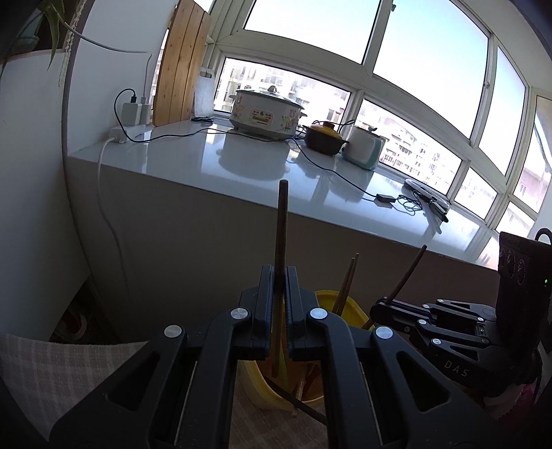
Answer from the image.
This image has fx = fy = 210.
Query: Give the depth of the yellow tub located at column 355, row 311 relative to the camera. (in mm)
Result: 226 mm
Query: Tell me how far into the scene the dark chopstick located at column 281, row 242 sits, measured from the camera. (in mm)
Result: 118 mm
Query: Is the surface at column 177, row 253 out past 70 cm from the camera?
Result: no
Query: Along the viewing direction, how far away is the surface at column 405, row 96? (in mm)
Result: 798 mm
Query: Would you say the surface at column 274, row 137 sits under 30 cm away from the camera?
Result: no
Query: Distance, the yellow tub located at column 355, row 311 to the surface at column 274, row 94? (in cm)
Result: 68.9 cm
